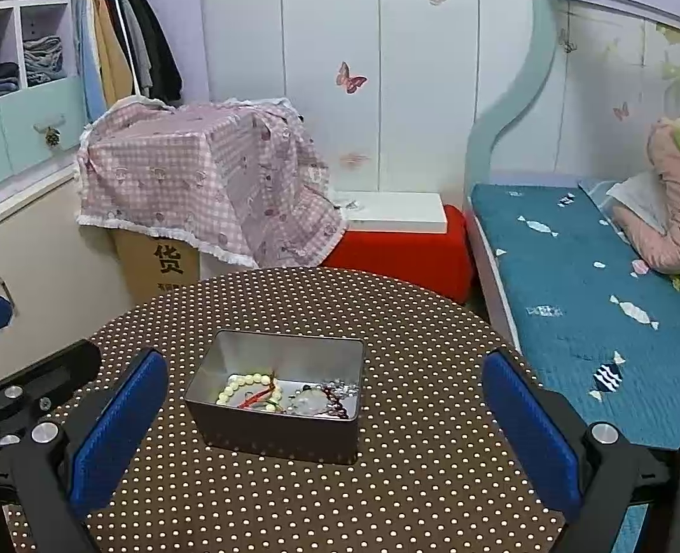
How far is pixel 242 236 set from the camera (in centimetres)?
99.7

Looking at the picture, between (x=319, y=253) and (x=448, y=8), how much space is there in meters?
1.09

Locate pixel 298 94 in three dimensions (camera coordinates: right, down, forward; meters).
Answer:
(-0.171, -0.751, 1.498)

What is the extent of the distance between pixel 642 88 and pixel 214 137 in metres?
1.75

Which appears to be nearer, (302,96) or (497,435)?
(497,435)

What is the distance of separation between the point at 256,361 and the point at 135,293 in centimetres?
109.7

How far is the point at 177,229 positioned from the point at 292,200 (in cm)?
47.2

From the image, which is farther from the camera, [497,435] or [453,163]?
[453,163]

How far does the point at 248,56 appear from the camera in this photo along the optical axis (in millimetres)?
1418

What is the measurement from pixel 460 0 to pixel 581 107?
674 millimetres

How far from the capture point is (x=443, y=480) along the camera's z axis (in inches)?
11.50

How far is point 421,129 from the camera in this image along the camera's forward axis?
1513 mm

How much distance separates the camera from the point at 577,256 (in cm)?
107.9

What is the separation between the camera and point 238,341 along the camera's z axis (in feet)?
1.22

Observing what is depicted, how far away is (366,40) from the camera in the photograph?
4.395 feet

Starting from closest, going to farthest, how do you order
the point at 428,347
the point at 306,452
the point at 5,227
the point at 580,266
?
the point at 306,452 → the point at 428,347 → the point at 5,227 → the point at 580,266

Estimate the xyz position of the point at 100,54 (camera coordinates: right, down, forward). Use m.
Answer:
(-0.795, -0.722, 0.970)

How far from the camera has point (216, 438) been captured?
12.49 inches

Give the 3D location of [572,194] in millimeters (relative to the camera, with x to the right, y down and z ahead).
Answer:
(1008, -331, 1459)

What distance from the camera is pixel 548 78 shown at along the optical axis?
128.8cm

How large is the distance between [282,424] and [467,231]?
4.606 feet

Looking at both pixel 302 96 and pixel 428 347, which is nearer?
pixel 428 347

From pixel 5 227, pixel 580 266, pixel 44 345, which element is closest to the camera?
pixel 5 227
